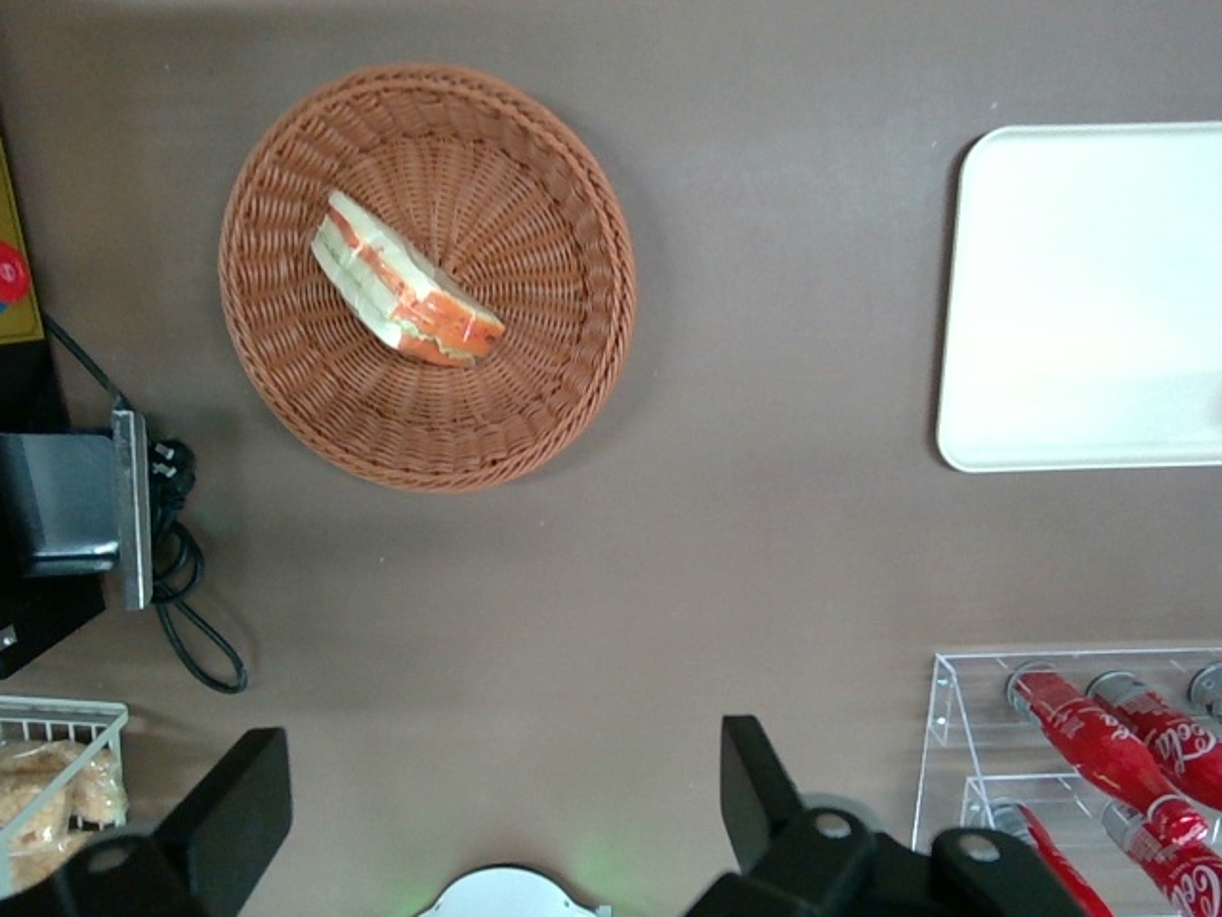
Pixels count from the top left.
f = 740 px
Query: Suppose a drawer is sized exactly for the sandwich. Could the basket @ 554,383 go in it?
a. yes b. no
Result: b
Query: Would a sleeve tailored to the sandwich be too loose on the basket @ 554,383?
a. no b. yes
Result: a
